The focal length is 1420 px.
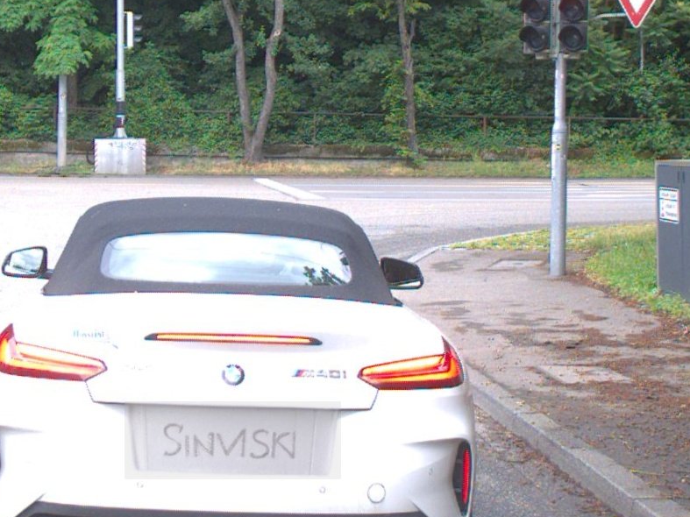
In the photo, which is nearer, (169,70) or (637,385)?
(637,385)

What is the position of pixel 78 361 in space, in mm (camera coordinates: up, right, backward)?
(-331, -894, -4722)

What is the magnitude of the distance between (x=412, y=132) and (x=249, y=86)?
4.90 metres

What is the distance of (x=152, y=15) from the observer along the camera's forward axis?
141 feet

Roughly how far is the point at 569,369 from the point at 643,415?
153cm

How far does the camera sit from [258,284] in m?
5.24

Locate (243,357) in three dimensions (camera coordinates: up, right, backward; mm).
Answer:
(-311, -335, -4683)

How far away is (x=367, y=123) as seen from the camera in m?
41.8

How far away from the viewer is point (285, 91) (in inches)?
1626

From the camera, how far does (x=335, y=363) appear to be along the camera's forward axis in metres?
4.72

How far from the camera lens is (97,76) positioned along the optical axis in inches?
1649

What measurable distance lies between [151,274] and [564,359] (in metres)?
5.46

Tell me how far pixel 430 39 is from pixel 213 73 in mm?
6558

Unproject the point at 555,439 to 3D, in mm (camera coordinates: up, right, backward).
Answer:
(-897, 1094, -7659)

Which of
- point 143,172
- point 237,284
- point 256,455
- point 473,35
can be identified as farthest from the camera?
point 473,35

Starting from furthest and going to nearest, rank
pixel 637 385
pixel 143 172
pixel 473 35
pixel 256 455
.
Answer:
pixel 473 35, pixel 143 172, pixel 637 385, pixel 256 455

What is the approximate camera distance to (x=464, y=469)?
197 inches

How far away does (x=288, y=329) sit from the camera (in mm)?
4675

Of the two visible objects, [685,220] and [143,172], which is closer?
[685,220]

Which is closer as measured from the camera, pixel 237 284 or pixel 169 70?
pixel 237 284

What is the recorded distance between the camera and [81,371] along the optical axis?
467cm

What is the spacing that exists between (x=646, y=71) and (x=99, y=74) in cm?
1644

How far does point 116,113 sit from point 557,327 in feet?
98.4
